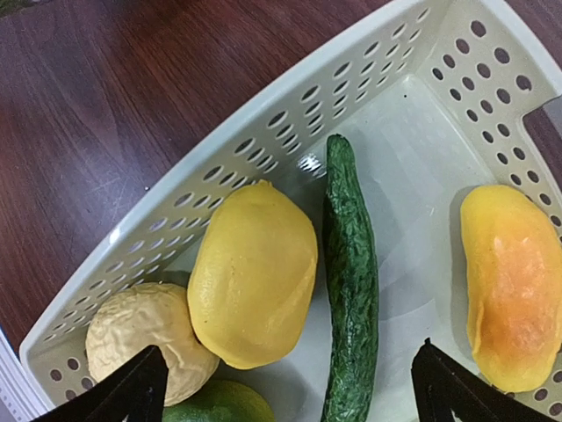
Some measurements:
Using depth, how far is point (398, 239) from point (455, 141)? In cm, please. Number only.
6.9
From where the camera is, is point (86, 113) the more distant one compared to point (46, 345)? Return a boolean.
true
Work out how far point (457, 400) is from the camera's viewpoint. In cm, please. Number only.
6.2
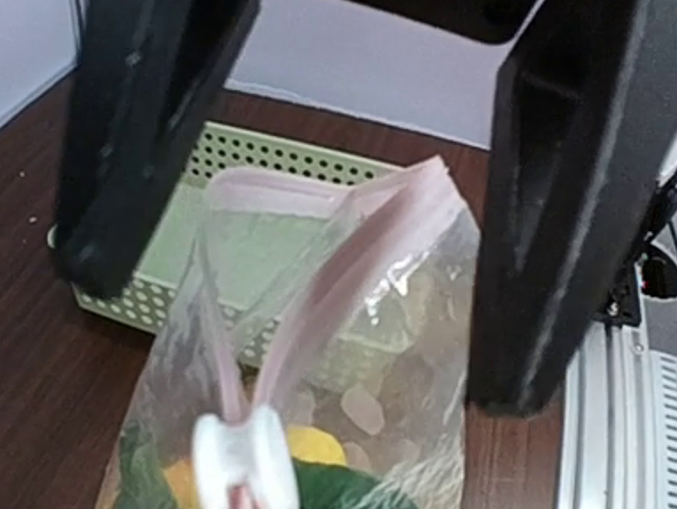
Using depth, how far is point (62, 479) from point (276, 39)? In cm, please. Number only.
60.4
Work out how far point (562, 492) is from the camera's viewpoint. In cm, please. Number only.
41.6
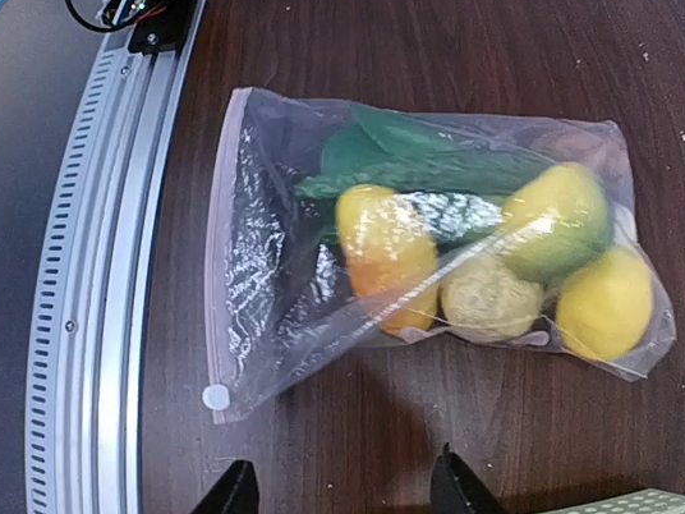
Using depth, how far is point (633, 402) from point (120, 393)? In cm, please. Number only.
42.2
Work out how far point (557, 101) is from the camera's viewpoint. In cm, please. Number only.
36.5
